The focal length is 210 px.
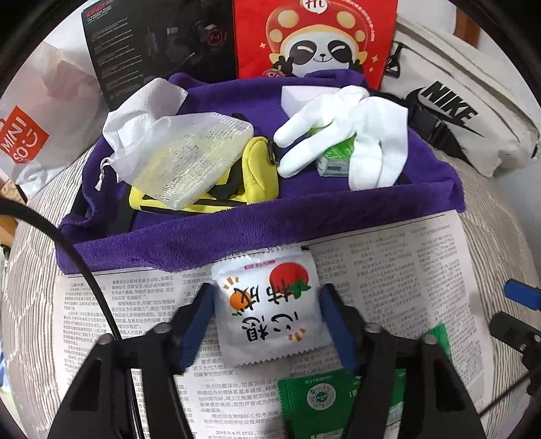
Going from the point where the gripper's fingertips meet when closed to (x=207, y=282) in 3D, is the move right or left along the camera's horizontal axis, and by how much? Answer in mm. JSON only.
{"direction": "left", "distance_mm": 37}

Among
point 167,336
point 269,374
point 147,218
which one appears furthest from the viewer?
point 147,218

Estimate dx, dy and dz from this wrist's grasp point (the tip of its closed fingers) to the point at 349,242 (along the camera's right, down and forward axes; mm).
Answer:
(56, -29, 3)

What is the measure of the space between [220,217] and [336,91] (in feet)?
0.724

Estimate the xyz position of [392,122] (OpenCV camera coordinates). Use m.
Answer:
(0.094, -0.084, 0.119)

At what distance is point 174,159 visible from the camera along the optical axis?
5.09 inches

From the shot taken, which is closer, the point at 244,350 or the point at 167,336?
the point at 167,336

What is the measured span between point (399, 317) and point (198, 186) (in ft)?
0.503

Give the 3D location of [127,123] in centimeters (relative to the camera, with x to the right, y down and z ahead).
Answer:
(-13.9, -11.0, 15.1)

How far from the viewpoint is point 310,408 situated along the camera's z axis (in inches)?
3.21

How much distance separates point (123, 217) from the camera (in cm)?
14.1

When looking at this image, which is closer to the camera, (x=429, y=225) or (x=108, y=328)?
(x=108, y=328)

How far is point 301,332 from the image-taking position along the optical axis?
0.106 metres

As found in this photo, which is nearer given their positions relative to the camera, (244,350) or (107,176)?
(244,350)

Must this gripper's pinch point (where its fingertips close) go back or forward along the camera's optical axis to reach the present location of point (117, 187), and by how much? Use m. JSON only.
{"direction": "forward", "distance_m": 0.030}

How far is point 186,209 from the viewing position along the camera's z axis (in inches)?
5.00

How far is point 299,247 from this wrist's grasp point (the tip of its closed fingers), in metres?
0.033

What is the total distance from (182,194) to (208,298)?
0.062 meters

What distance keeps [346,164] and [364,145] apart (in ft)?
0.073

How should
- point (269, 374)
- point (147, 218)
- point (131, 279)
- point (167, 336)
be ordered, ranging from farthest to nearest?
point (147, 218) → point (131, 279) → point (269, 374) → point (167, 336)

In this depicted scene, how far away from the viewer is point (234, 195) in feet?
0.420

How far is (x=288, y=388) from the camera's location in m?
0.089

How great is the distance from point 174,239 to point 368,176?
12.7cm

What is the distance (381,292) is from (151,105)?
0.832 ft

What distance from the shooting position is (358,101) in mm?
131

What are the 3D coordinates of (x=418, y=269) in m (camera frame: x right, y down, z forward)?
(0.112, 0.026, 0.123)

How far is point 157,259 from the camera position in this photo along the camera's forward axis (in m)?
0.112
